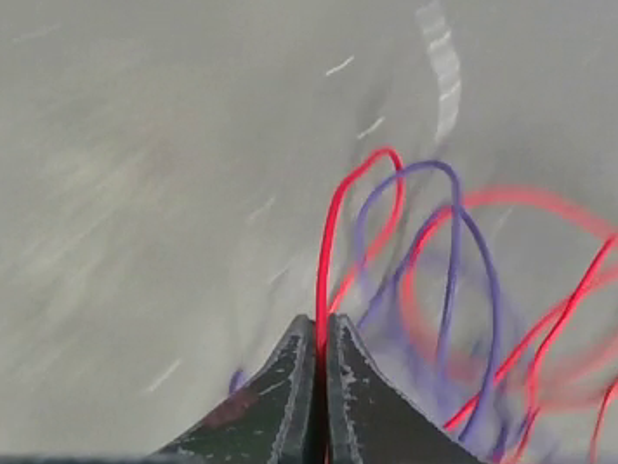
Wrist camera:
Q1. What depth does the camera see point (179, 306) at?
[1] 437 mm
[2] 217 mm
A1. 2

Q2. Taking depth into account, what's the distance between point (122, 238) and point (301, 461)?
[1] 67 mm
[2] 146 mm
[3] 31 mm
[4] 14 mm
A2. 2

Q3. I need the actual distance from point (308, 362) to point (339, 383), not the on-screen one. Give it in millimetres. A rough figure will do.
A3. 11 mm.

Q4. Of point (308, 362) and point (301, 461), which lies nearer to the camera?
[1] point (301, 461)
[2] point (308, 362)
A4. 1

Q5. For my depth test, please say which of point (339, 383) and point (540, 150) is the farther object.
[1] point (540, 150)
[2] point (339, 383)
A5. 1

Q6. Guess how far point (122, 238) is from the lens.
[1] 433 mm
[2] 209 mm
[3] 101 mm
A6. 2

